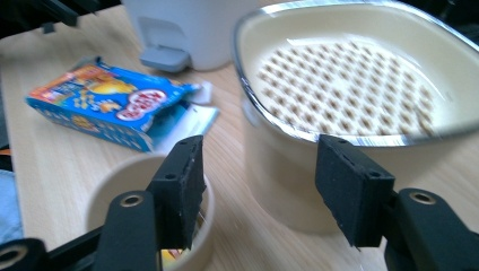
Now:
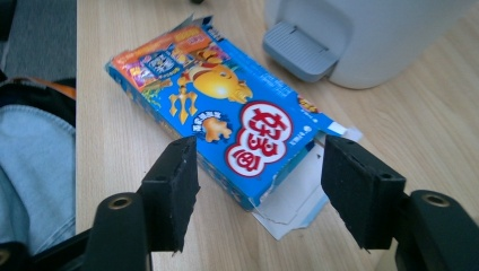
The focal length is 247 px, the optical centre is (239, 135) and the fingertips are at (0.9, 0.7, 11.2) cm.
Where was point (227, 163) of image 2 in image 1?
[117, 118]
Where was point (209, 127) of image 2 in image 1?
[104, 107]
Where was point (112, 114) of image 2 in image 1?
[40, 136]
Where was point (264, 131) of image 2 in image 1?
[145, 101]
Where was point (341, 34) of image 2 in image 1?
[180, 35]
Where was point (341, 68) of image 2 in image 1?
[194, 57]
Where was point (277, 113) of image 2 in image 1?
[154, 91]
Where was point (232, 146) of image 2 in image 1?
[121, 111]
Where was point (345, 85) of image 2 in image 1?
[204, 68]
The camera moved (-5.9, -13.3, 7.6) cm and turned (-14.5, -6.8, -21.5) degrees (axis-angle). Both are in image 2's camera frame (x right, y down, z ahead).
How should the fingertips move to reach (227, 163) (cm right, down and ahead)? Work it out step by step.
Match in image 1: (117, 118)
Lens distortion: small
With the camera's turn undone = (117, 118) rotated by (14.5, 6.8, 21.5) degrees = (170, 16)
Parallax in y = 16 − 163 = -147 px
Pixels from centre = 16 − 135 = -119 px
Depth = (focal length × move down − pixels from centre × move ahead) / parallax = (247 × (-13.3) − (-119) × 7.6) / (-147) = (-3285.1 − (-904.4)) / (-147) = -2380.7 / (-147) = 16.2 cm
Right of the camera = (x − centre x) × depth / focal length = (227 − 239) × 16.2 / 247 = -0.8 cm
Down from the camera = (y − centre y) × depth / focal length = (163 − 135) × 16.2 / 247 = 1.8 cm
From the fingertips = (right, down, depth) − fingertips = (-0.8, 1.8, 16.2) − (0.9, 0.7, 11.2) = (-1.7, 1.1, 5.0) cm
Between the fingers? no
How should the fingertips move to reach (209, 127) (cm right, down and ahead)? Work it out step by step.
Match in image 1: (104, 107)
Lens distortion: small
With the camera's turn undone = (104, 107) rotated by (14.5, 6.8, 21.5) degrees = (161, 0)
Parallax in y = 0 − 127 = -127 px
Pixels from centre = 0 − 135 = -135 px
Depth = (focal length × move down − pixels from centre × move ahead) / parallax = (247 × (-13.3) − (-135) × 7.6) / (-127) = (-3285.1 − (-1026)) / (-127) = -2259.1 / (-127) = 17.8 cm
Right of the camera = (x − centre x) × depth / focal length = (209 − 239) × 17.8 / 247 = -2.2 cm
Down from the camera = (y − centre y) × depth / focal length = (127 − 135) × 17.8 / 247 = -0.6 cm
From the fingertips = (right, down, depth) − fingertips = (-2.2, -0.6, 17.8) − (0.9, 0.7, 11.2) = (-3.1, -1.3, 6.6) cm
Between the fingers? no
